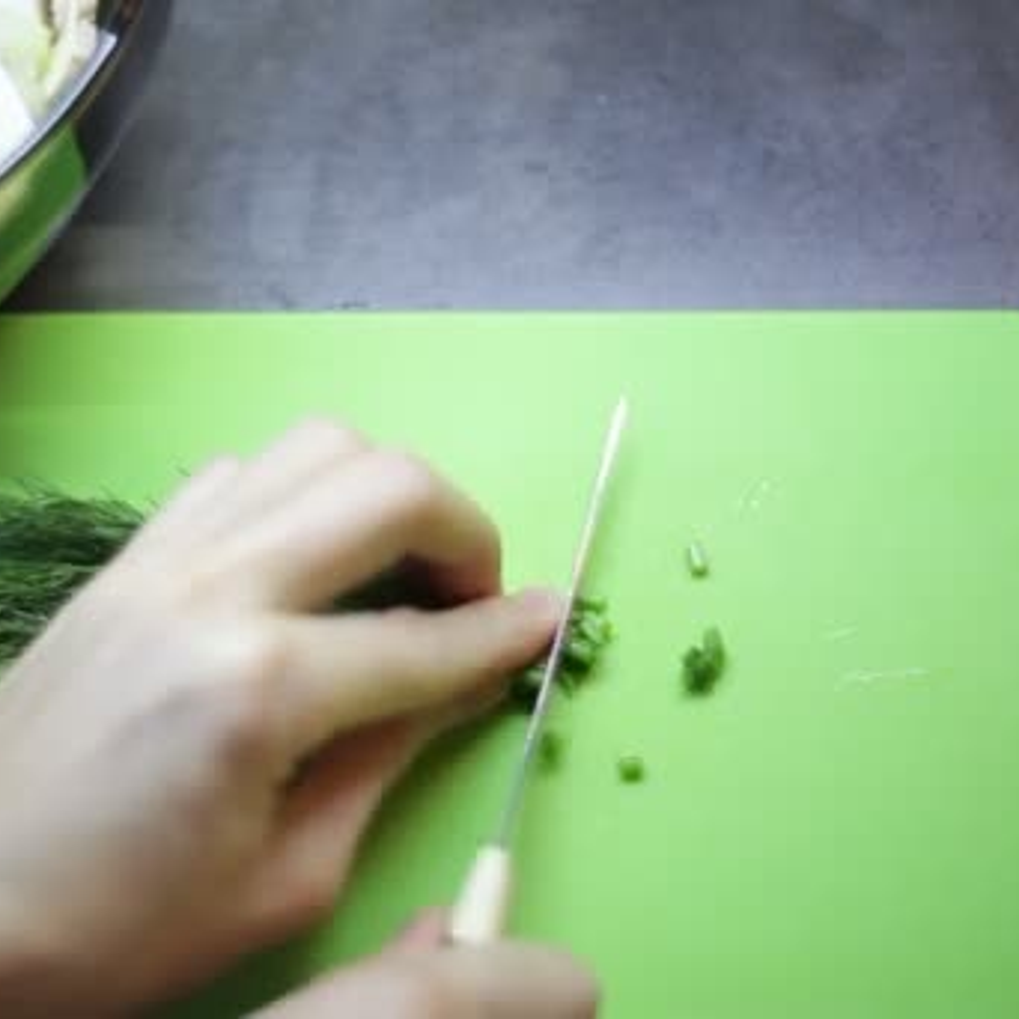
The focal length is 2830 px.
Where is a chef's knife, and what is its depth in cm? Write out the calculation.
Position in the image: (499, 850)
Edges: (475, 940), (624, 397)
Apparent size = sqrt((624 - 475)^2 + (940 - 397)^2) = 563 px
True size: about 14.5 cm
Distance = focal length * true size / apparent size = 2830 * 14.5 / 563 = 72.9 cm
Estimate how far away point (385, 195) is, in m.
0.888
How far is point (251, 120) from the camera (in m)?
0.908
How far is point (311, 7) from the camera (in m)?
0.923
